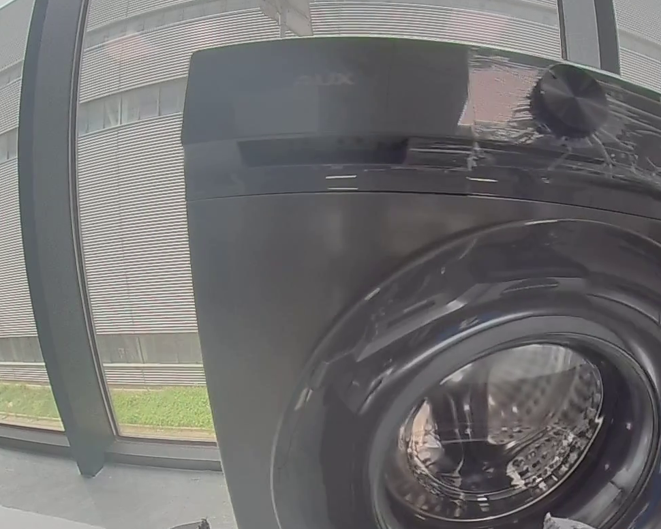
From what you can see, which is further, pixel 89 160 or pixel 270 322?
pixel 89 160

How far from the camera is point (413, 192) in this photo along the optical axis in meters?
0.252

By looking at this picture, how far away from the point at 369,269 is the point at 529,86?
0.614 feet

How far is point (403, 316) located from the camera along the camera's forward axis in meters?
0.237

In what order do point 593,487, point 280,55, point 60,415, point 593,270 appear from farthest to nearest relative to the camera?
point 60,415 > point 593,487 > point 280,55 > point 593,270

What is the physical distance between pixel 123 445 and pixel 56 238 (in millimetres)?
685

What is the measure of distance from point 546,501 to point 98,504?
1115mm

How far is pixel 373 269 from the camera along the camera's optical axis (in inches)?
10.30

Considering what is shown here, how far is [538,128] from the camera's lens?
23.5 centimetres

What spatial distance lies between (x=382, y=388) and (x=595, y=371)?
0.237m

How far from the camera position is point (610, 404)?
0.958ft

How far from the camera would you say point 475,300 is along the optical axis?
0.777 feet

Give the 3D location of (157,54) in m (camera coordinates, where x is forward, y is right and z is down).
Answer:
(0.926, -0.490, -0.613)

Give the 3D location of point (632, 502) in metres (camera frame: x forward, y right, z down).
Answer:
(0.249, 0.340, 0.249)

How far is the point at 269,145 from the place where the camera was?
25.4 cm

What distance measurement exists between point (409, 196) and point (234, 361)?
0.613 feet

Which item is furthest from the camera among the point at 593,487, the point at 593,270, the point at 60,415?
the point at 60,415

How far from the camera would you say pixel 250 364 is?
277mm

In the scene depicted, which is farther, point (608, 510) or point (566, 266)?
point (608, 510)

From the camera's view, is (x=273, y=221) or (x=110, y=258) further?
(x=110, y=258)

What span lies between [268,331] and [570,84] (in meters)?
0.308

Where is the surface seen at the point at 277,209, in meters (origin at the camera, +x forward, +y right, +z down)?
(0.262, -0.039, -0.040)

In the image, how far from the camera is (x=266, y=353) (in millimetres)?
275
